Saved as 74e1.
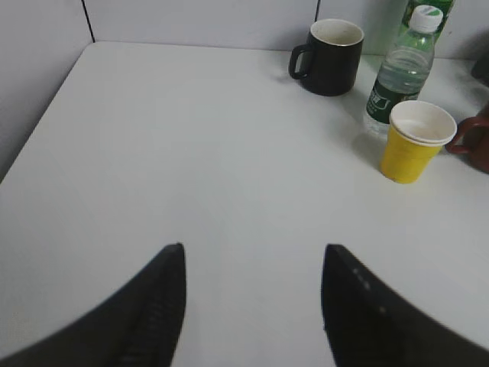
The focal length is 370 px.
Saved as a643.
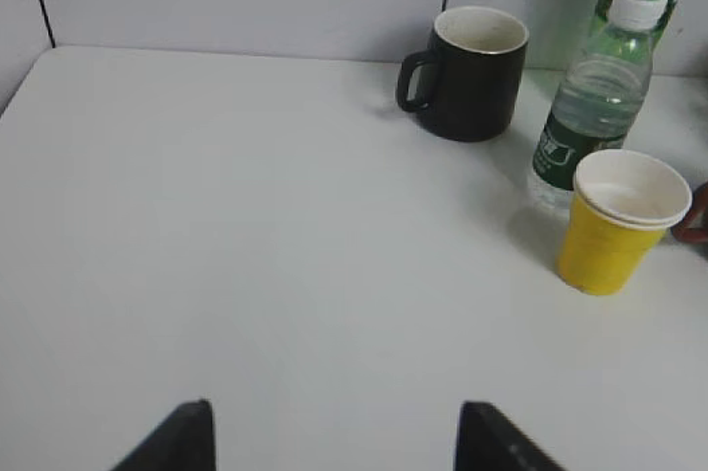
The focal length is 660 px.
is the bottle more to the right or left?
right
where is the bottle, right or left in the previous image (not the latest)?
right
